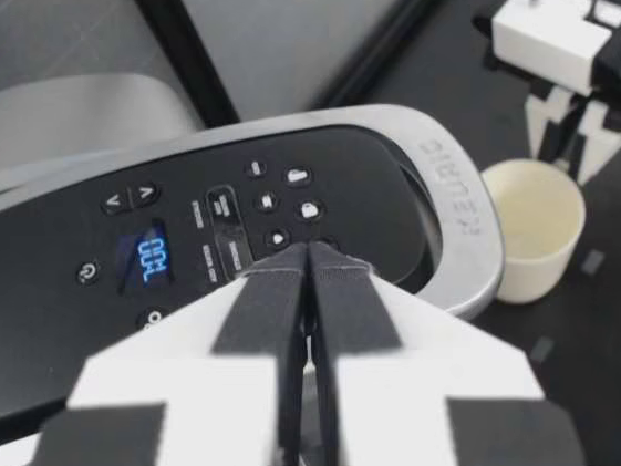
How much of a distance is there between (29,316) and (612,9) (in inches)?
12.54

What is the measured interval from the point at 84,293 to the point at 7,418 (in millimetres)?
45

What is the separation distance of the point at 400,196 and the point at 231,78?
30.6 cm

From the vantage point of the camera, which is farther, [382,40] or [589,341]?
[382,40]

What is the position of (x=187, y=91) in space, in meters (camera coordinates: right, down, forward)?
(-0.084, -0.097, 0.483)

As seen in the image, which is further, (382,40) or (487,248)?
(382,40)

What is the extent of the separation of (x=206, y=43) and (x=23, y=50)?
0.134m

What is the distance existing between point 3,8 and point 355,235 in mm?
239

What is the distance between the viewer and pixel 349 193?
248 millimetres

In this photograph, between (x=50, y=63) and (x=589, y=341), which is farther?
(x=589, y=341)

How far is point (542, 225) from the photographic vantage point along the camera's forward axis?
0.501m

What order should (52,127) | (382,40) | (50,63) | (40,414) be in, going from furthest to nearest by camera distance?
(382,40) > (50,63) > (52,127) > (40,414)

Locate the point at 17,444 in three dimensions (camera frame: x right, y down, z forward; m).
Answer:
(-0.092, 0.067, 0.223)

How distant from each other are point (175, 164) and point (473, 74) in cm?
40.7

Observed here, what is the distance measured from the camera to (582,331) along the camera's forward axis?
0.489 metres

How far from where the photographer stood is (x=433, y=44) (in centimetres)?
63.3

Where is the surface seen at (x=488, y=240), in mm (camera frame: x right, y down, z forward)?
(61, 3, 242)

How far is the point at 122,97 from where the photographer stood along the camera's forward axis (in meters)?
0.307

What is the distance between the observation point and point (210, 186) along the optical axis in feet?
0.828

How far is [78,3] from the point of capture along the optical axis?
39.2 cm

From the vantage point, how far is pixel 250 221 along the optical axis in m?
0.244

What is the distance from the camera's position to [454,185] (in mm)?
254

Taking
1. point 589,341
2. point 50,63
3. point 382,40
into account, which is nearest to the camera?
point 50,63
